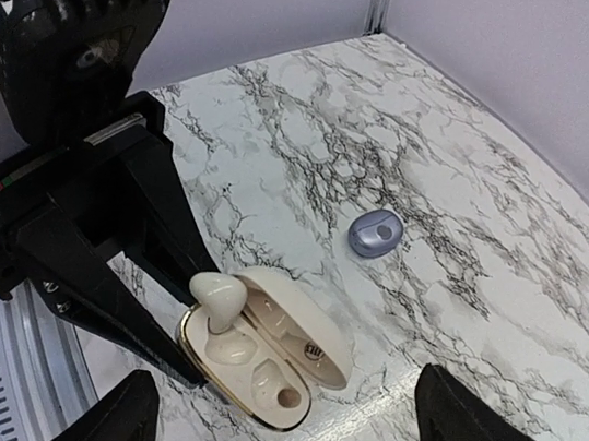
Q: What's the 3D distance the point at (266, 129) to the point at (561, 225)? Tell me briefly.
A: I'd say 45 centimeters.
Q: Range to the point at (377, 81)? Tell me briefly.
A: About 61 centimeters.
Q: Can you see whether the point at (195, 231) or the point at (561, 225) is farther from the camera? Tell me briefly.
A: The point at (561, 225), it's more distant.
